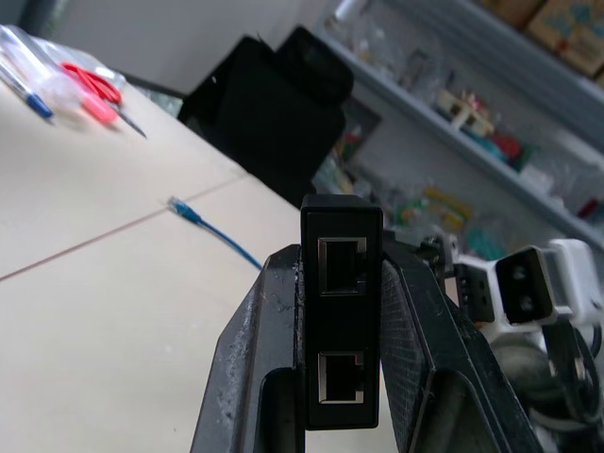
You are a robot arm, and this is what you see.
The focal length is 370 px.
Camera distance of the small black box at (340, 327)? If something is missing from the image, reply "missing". 0.089 m
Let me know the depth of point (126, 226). 0.338 m
